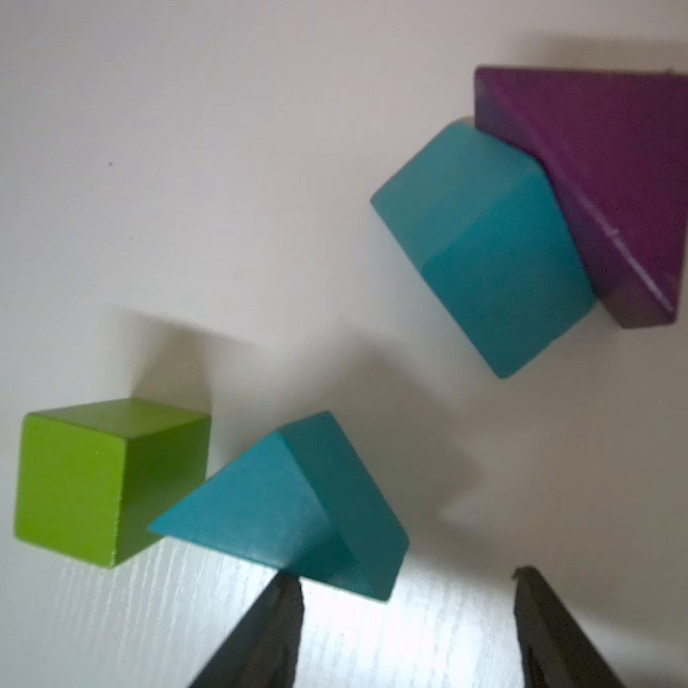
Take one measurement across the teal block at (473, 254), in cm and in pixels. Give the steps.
Real size ≈ 2.9 cm
Opposite edges: (430, 288), (553, 194)
Apparent size = sqrt((553 - 430)^2 + (288 - 194)^2) = 155 px
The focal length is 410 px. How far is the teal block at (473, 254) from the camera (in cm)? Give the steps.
Depth = focal length * real size / apparent size = 410 * 2.9 / 155 = 7.7 cm
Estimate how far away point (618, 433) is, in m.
0.10
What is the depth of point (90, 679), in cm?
12.9
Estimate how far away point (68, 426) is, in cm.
9.6
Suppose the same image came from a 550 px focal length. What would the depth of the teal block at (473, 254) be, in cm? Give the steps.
Depth = focal length * real size / apparent size = 550 * 2.9 / 155 = 10.3 cm
